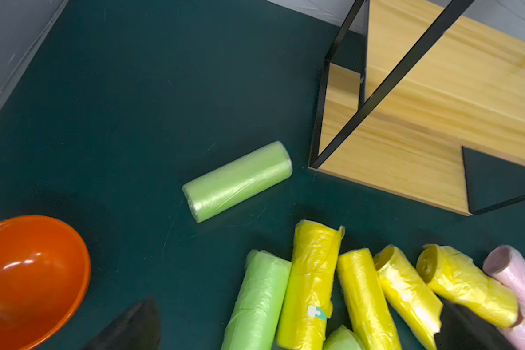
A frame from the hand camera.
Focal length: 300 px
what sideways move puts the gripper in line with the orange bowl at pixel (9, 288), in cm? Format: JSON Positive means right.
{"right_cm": -27.9}
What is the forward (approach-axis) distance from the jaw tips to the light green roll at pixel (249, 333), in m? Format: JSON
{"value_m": 0.136}
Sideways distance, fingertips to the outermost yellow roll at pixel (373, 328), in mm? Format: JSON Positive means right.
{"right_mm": 83}
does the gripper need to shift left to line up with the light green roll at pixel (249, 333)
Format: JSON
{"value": true}
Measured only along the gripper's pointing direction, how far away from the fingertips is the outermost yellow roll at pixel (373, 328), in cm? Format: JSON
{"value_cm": 15.6}
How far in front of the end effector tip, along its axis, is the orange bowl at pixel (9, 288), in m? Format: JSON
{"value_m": 0.138}
